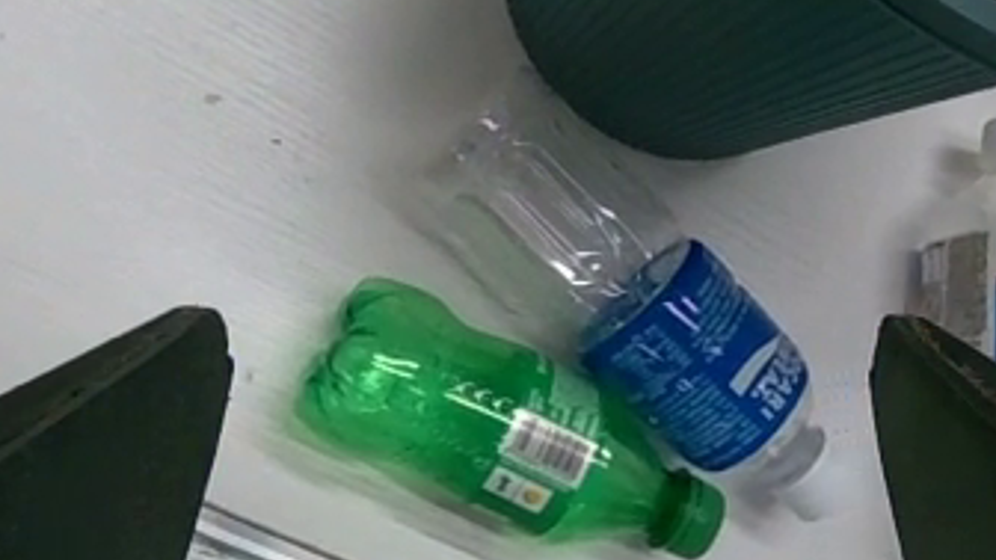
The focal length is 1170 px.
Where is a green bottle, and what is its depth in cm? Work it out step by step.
Position in the image: (460, 410)
Edge pixels: (332, 345), (711, 535)
Span in the image = √((711 − 332)² + (535 − 345)²) = 424 px
Actual span ≈ 15.6 cm
Depth = focal length × actual span ÷ span in the image = 1170 × 15.6 ÷ 424 = 43.0 cm
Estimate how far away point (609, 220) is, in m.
0.425
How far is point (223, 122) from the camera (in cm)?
43.7
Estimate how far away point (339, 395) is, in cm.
39.2
